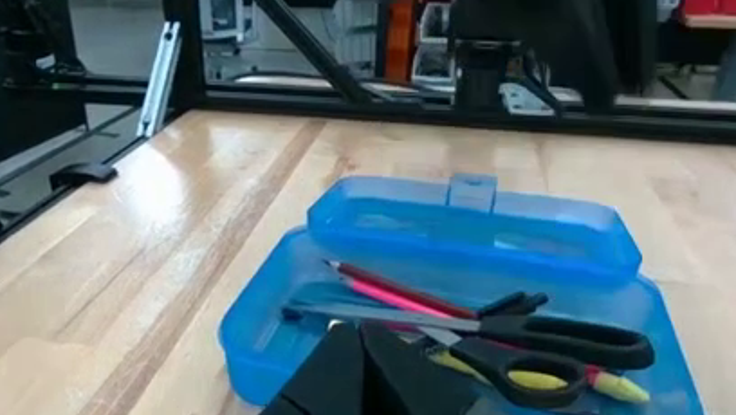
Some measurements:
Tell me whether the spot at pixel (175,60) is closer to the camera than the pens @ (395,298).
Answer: No.
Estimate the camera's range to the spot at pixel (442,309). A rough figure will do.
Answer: 34 cm.
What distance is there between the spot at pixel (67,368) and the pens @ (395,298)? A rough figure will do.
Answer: 19 cm.
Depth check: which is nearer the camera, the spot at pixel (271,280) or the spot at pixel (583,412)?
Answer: The spot at pixel (583,412).
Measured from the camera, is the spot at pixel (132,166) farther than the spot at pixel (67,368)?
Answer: Yes.
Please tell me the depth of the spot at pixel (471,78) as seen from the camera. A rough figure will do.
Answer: 69 cm.
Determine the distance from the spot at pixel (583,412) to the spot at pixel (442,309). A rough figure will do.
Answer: 9 cm.
